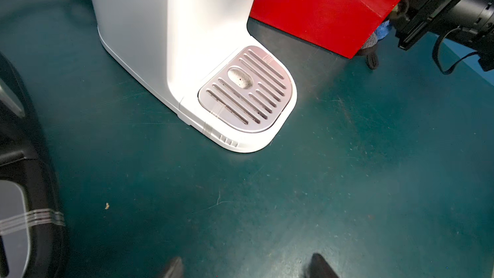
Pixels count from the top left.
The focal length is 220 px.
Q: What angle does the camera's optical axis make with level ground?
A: 62 deg
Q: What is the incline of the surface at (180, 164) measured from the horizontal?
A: 0 deg
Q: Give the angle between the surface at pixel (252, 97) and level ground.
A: 1 deg
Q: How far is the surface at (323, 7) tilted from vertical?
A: 9 deg
